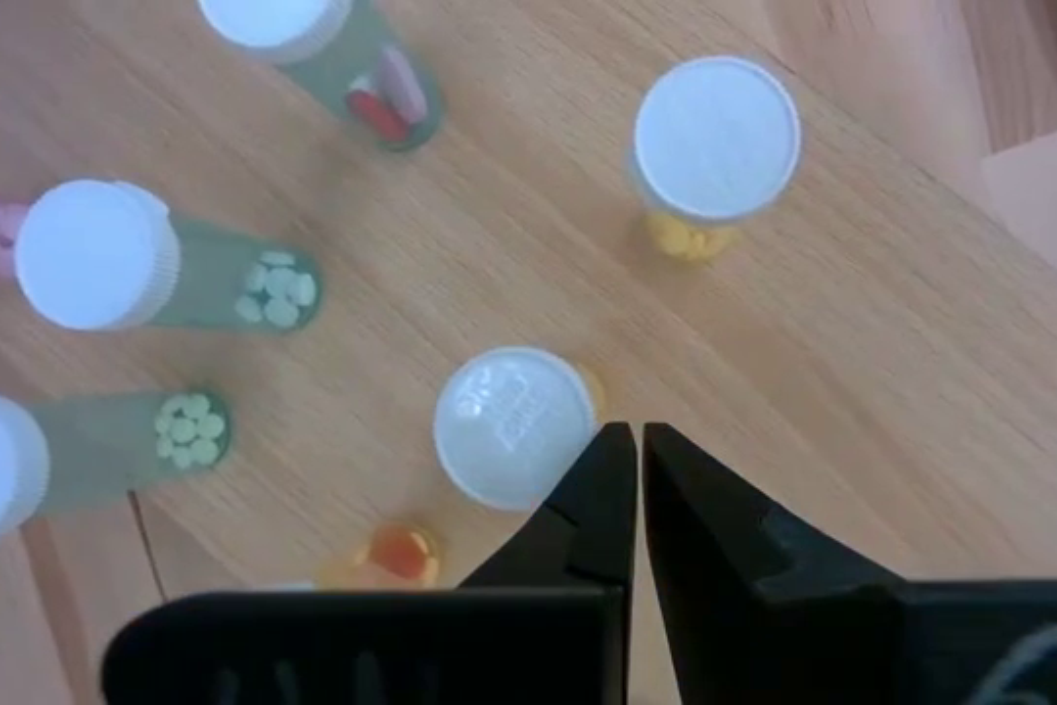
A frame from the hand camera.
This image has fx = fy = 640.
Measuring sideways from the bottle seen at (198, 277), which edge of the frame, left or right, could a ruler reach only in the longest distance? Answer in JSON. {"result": "right"}
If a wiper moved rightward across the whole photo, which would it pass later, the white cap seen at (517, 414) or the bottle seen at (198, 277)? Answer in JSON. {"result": "the white cap"}
